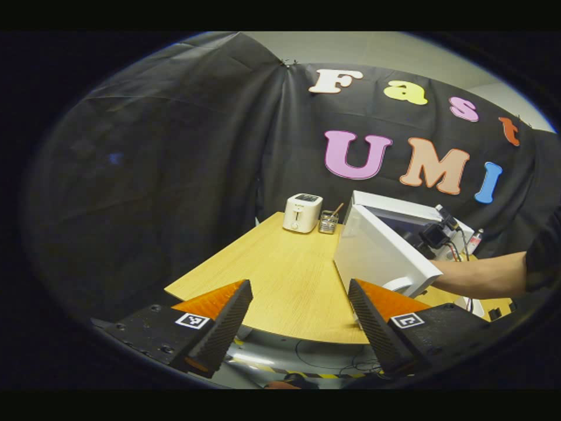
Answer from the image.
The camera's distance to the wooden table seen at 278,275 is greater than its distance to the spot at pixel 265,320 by 0.174 m.
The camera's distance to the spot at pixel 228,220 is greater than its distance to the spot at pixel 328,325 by 0.552 m.
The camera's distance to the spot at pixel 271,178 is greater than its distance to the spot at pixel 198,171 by 0.316 m.
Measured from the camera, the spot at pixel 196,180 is 0.650 m away.
